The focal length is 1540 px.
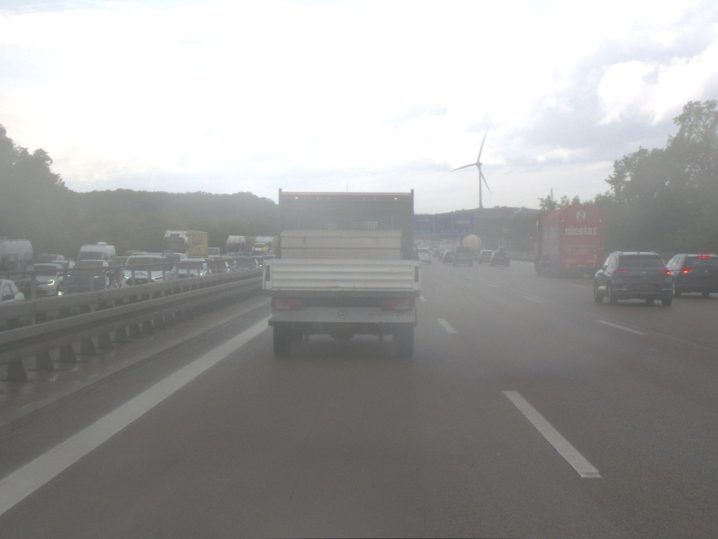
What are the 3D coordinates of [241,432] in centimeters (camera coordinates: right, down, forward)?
(-97, 134, 1274)

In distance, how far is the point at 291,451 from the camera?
11.7m

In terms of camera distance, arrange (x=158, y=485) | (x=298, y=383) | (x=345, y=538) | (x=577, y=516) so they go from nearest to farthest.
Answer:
(x=345, y=538), (x=577, y=516), (x=158, y=485), (x=298, y=383)

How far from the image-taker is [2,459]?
36.3ft

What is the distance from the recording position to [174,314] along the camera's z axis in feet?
82.4

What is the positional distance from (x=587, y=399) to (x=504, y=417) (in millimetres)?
1903

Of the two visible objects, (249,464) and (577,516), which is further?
(249,464)

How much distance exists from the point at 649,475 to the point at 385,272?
8537 millimetres

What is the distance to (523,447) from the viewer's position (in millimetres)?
12008

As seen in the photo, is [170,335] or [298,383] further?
[170,335]

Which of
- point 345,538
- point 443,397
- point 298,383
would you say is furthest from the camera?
point 298,383

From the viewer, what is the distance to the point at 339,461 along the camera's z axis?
1120 cm

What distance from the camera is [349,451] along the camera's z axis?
1170 centimetres

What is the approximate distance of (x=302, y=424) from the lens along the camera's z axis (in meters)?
13.5

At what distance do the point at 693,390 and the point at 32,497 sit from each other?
9.45 metres

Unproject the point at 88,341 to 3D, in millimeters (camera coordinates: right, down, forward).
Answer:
(-3156, 832, 17999)

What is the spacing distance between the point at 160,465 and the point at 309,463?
3.51 ft

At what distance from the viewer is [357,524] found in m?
8.51

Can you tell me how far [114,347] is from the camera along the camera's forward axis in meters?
21.6

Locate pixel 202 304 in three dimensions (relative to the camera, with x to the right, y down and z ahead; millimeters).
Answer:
(-2914, 652, 28639)

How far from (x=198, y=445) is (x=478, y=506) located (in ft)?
11.0

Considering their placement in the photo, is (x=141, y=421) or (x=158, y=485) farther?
(x=141, y=421)

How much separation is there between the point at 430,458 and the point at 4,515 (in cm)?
367
